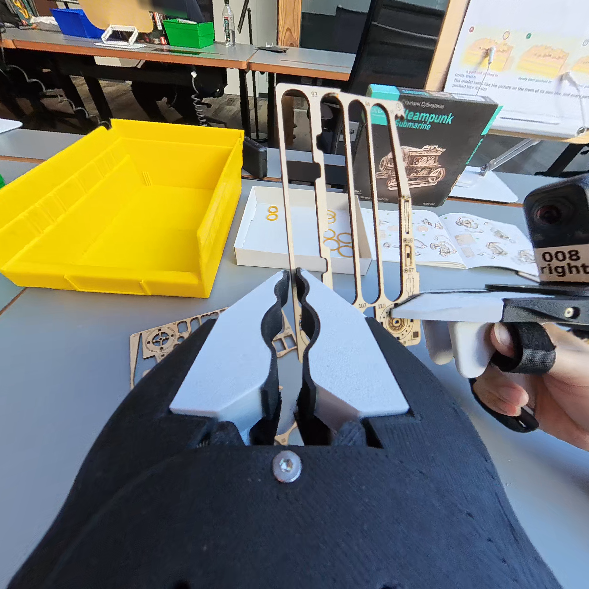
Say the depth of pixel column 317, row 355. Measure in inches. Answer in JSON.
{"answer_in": 3.1}

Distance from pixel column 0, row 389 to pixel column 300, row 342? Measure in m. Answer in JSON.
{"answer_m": 0.292}

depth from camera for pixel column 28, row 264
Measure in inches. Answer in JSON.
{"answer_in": 10.1}

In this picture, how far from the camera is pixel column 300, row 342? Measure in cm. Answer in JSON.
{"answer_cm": 15.7}

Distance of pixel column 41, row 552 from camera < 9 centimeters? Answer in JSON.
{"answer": true}

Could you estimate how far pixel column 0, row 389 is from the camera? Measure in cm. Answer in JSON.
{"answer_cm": 22.9}

